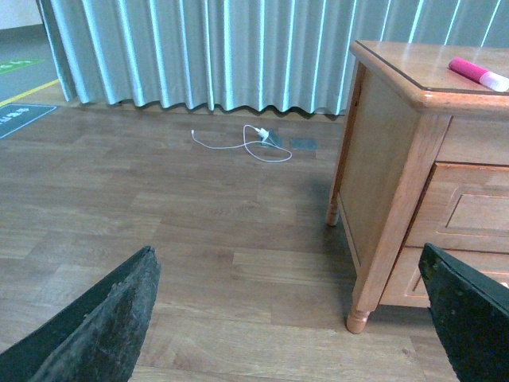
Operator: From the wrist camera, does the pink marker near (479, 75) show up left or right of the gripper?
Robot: right
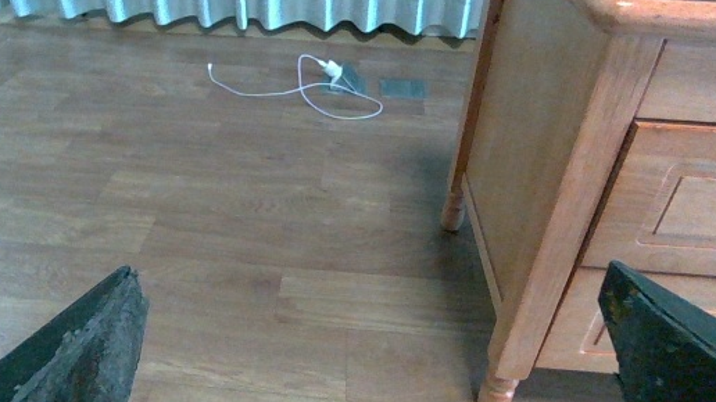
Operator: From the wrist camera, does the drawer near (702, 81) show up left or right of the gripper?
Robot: right
